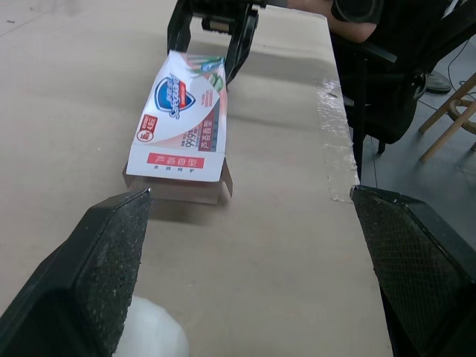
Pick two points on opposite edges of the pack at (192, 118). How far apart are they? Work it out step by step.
Actual size ≈ 5.7 cm
Endpoints: (143, 111), (226, 123)
Size in pixels = √((226 − 143)² + (123 − 111)²) = 84 px
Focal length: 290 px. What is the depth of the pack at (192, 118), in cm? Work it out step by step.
Distance = focal length × actual size / size in pixels = 290 × 5.7 / 84 = 19.7 cm
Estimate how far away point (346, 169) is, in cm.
23.9
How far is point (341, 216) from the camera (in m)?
0.202
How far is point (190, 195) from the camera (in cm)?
18.3
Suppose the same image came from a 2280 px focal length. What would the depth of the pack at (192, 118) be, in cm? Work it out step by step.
Distance = focal length × actual size / size in pixels = 2280 × 5.7 / 84 = 154.7 cm
